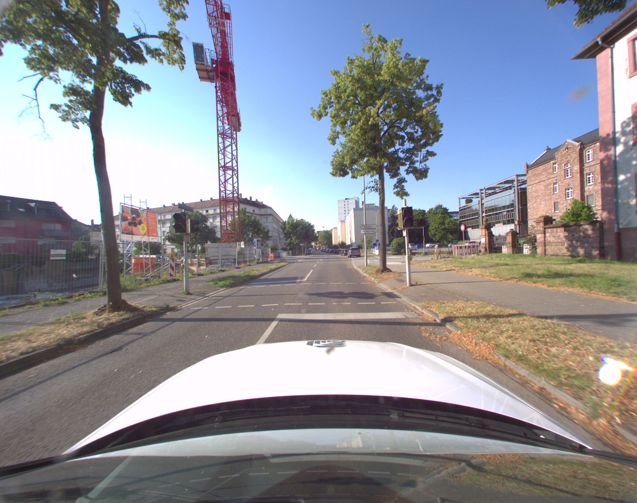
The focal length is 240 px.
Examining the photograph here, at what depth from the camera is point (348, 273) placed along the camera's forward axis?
14.9 meters

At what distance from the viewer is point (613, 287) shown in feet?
19.6

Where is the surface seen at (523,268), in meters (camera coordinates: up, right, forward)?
(-0.78, 8.70, 10.34)

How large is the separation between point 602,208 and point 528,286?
11.4 m

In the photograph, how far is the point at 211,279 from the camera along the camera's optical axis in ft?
41.4

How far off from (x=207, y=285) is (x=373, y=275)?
8248mm

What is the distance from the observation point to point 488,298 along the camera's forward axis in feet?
19.8

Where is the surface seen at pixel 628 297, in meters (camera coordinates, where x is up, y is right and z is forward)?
(-1.00, 6.60, 5.15)

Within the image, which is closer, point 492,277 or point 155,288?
point 492,277

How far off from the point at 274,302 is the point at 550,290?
24.8 ft

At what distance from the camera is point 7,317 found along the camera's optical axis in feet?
19.2

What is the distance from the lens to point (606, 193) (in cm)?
1288

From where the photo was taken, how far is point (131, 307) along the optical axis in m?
6.29

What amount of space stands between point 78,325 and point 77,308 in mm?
1618

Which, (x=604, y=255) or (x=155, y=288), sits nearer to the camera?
(x=155, y=288)

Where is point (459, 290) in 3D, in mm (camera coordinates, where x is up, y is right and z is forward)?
(-1209, 4158, 7248)

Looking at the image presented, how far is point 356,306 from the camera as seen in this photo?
6.35 m

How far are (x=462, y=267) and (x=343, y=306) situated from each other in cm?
916

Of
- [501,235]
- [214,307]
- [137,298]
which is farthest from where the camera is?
[501,235]

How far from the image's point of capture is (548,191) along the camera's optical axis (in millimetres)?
49378

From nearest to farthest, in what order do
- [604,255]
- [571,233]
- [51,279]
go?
[604,255], [571,233], [51,279]

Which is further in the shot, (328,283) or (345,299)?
(328,283)

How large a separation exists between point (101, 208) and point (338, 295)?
6908 mm
